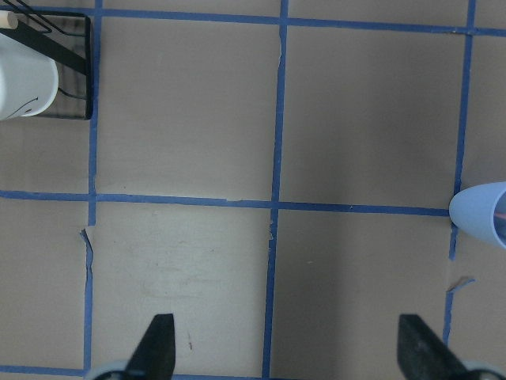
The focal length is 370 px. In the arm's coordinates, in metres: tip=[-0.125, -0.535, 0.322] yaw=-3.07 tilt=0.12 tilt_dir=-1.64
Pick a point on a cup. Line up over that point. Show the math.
Cup: pixel (478, 207)
Going straight down, the gripper lands at: (262, 236)
Error right in the picture ≈ 0.235 m
Error up in the picture ≈ 0.036 m
Picture right, in the arm's axes = (cos(yaw), sin(yaw)) = (cos(-3.07), sin(-3.07)) = (-0.997, -0.072)
Picture up, in the arm's axes = (-sin(yaw), cos(yaw)) = (0.072, -0.997)
Move = error right * picture right + error up * picture up = 0.235 * (-0.997, -0.072) + 0.036 * (0.072, -0.997) = (-0.232, -0.053) m
Target = tip + move = (-0.125, -0.535) + (-0.232, -0.053) = (-0.357, -0.588) m
Length of the move = sqrt((-0.232)^2 + (-0.053)^2) = 0.238 m
Lined up already (within 0.02 m)? 0.238 >= 0.02, so no
